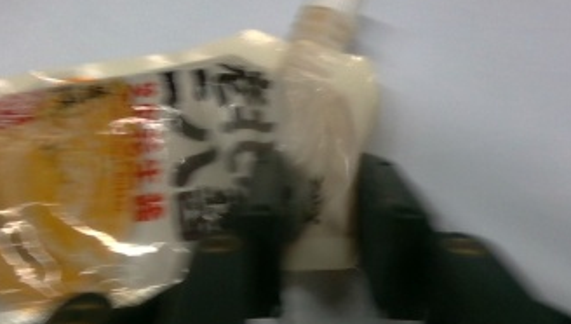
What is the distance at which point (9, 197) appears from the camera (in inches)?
4.04

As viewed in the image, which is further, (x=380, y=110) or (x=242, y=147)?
(x=380, y=110)

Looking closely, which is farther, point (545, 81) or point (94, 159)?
point (545, 81)

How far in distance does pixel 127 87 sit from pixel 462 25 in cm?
12.2

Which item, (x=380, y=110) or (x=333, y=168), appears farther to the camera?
(x=380, y=110)

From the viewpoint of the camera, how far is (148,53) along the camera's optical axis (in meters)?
0.148

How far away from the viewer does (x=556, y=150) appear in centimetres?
11.6

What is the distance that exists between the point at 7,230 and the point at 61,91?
5.0 centimetres

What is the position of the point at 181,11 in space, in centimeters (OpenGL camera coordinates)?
(-4.3, 6.3, -15.8)

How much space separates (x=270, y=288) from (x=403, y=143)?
68 millimetres

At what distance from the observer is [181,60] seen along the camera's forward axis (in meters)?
0.133

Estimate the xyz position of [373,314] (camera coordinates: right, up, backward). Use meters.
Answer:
(0.023, -0.040, -0.098)

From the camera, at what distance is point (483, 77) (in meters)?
0.131

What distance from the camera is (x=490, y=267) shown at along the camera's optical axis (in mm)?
63

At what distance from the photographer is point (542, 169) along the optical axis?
11.3 cm

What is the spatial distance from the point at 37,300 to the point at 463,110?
0.136 metres

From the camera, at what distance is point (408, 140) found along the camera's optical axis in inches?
4.79

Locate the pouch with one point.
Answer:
(89, 189)
